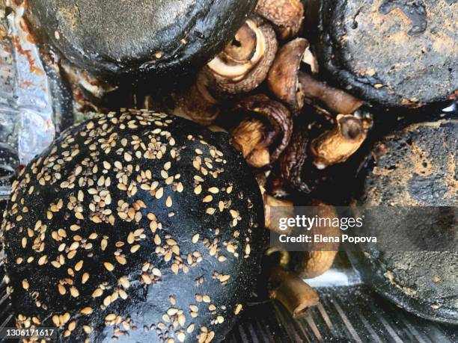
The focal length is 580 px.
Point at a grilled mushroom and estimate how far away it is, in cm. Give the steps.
Location: (244, 59)
Edge pixels: (217, 91), (270, 25)
Span in pixels = √((270 − 217)² + (91 − 25)²) = 85 px
True span ≈ 3.0 cm
Distance from the camera = focal length × true span ÷ span in pixels = 580 × 3.0 ÷ 85 = 20.5 cm
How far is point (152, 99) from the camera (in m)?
0.223
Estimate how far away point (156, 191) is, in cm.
17.6
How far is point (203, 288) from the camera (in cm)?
17.6
